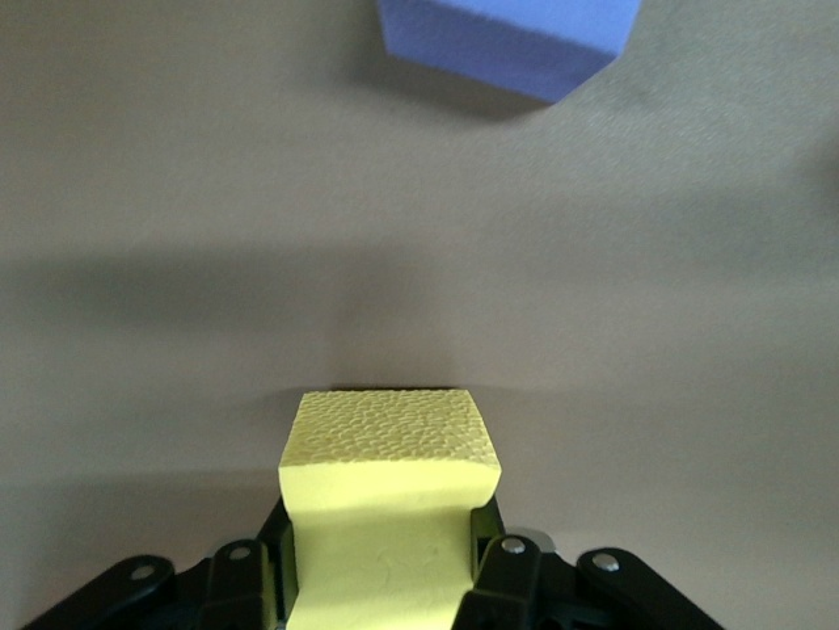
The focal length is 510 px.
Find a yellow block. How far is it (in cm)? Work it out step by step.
Pixel: (386, 471)
Edges: (287, 509), (469, 509)
Span in the image = 469 - 287 = 182 px
Physical span ≈ 4.5 cm
Depth = focal length × physical span / span in the image = 510 × 4.5 / 182 = 12.6 cm
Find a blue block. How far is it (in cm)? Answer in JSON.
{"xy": [540, 49], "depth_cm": 12.4}
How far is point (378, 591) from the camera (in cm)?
12.7
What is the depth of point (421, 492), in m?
0.126
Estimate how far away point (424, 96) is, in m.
0.171
